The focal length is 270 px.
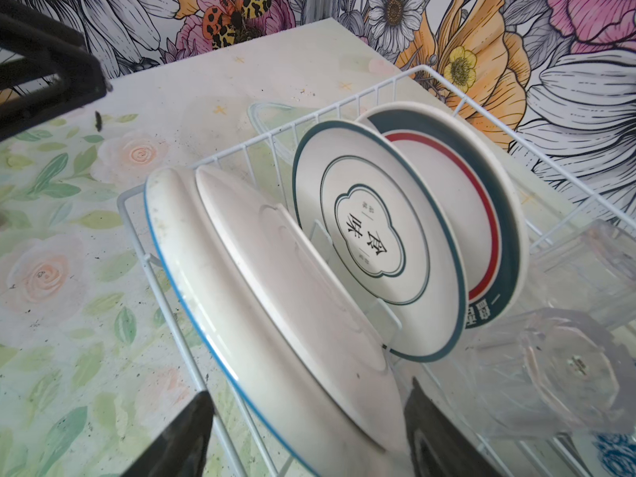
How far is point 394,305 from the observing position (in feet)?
0.69

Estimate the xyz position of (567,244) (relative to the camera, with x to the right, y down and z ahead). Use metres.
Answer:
(0.199, 0.005, 0.221)

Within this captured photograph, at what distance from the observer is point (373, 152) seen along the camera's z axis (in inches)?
6.64

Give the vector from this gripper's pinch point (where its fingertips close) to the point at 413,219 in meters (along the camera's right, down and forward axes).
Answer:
(0.062, -0.066, 0.073)

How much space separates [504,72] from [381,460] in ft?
1.66

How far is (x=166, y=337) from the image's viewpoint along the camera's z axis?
249 mm

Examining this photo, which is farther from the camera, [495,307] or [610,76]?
[610,76]

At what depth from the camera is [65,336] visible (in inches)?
9.51

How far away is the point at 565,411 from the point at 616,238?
0.469 feet

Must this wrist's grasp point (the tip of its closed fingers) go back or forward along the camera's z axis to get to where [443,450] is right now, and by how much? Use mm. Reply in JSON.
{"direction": "back", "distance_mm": 27}

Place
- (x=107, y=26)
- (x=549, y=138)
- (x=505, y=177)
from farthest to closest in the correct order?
(x=107, y=26)
(x=549, y=138)
(x=505, y=177)

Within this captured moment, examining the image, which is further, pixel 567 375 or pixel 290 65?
pixel 290 65

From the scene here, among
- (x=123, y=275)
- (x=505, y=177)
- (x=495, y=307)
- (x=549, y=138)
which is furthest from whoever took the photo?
(x=549, y=138)

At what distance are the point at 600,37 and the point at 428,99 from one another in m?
0.20

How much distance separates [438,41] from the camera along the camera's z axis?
18.53 inches

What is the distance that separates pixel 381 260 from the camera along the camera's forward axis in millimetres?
210

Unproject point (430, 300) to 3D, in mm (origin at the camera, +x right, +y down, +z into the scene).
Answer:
(73, 38, 175)

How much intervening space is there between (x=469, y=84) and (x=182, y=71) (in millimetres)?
479

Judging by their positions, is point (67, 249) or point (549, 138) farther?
point (549, 138)

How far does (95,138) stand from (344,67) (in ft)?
1.38

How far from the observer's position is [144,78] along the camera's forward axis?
0.45 meters

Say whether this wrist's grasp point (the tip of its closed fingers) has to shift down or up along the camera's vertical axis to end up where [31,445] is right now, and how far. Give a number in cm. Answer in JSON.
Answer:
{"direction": "down", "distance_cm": 10.1}

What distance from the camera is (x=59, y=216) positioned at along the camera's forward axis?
0.30m

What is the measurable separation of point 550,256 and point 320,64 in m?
0.46

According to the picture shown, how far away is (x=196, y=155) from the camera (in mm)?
367

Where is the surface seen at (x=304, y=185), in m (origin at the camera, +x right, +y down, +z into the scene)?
(-0.013, -0.045, 0.249)

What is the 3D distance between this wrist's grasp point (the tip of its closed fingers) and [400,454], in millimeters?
39
